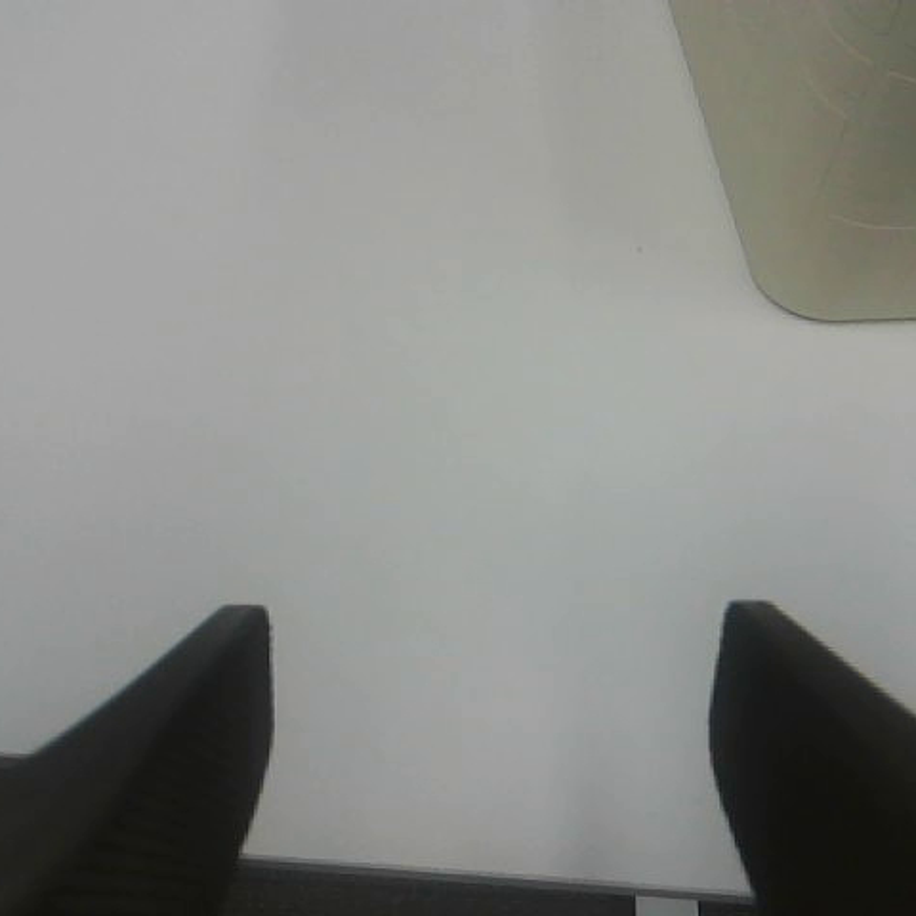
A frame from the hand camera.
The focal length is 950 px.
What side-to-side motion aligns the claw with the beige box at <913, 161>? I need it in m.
0.156 m to the right

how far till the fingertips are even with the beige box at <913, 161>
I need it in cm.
25.3 cm

